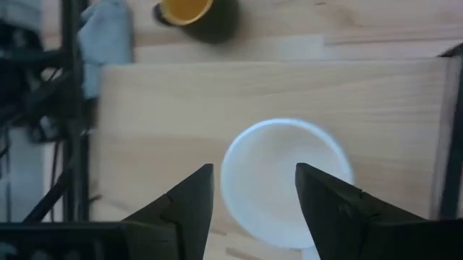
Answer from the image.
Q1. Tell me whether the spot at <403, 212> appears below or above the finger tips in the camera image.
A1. below

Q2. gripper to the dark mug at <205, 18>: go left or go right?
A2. left

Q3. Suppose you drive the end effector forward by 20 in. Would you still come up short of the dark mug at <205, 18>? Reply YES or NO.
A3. NO

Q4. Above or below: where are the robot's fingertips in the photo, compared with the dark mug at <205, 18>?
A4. below

